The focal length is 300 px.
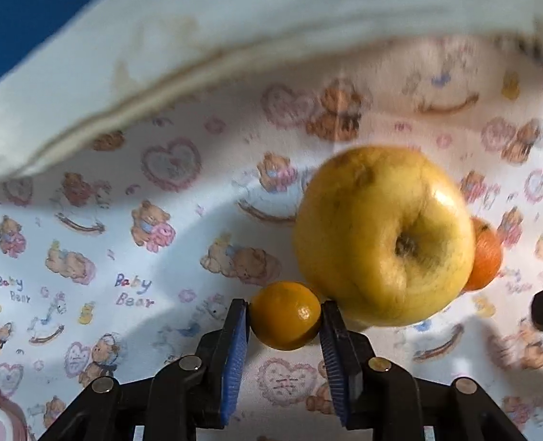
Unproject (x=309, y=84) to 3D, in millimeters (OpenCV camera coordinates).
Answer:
(18, -67, 132)

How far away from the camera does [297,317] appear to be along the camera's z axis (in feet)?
0.345

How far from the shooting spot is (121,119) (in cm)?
7.3

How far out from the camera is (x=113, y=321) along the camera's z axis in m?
0.155

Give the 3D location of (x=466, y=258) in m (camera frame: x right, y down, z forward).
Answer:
(0.079, 0.015, 0.100)

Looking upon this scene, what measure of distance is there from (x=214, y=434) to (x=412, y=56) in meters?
0.202

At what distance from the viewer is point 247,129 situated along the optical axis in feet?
0.491

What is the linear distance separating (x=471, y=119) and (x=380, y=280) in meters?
0.114

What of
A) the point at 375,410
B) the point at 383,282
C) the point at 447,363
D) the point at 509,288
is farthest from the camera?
the point at 509,288

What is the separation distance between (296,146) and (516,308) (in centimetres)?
18.1

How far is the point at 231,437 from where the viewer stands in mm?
107

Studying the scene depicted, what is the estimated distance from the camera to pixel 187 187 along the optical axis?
0.168m

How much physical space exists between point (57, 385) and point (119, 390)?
12.7 centimetres

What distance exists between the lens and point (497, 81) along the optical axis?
11.3cm

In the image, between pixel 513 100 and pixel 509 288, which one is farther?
pixel 509 288

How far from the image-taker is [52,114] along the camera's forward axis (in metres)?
0.069

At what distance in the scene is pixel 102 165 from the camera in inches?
6.10

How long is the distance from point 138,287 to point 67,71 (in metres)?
0.142

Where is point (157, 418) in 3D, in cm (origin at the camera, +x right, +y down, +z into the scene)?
(-2.7, 4.5, 5.3)

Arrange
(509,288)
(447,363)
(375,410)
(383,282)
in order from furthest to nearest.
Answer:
(509,288) → (447,363) → (383,282) → (375,410)

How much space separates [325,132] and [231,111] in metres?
0.050

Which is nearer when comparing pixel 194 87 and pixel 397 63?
pixel 194 87

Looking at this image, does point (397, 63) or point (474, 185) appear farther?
point (474, 185)
